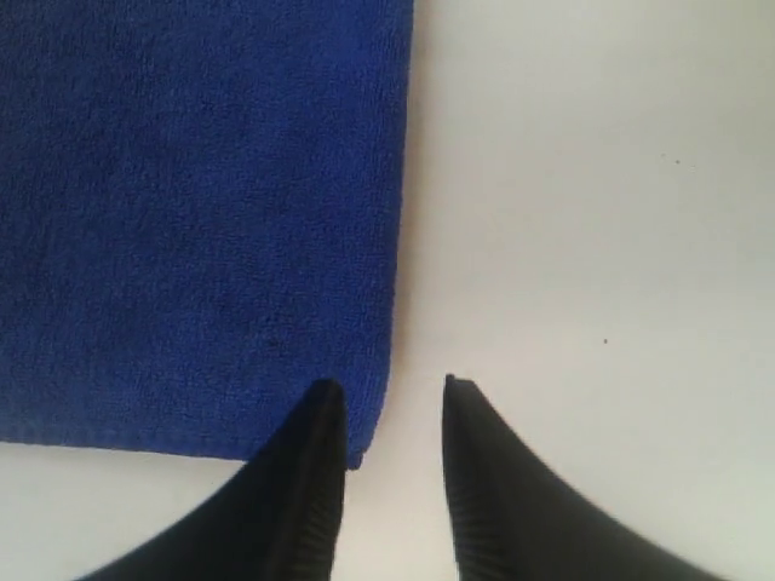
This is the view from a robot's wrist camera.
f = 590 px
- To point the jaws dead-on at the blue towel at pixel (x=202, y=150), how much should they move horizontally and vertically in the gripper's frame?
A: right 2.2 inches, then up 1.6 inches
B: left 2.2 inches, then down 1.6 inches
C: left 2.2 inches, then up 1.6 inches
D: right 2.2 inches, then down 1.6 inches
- C: left 2.2 inches, then up 1.6 inches
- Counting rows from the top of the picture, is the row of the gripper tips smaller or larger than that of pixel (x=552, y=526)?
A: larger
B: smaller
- B: smaller
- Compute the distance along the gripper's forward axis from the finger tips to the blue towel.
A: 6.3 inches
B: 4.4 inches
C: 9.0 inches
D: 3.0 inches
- D: 3.0 inches
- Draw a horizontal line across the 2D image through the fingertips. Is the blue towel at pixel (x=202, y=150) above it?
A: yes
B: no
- A: yes
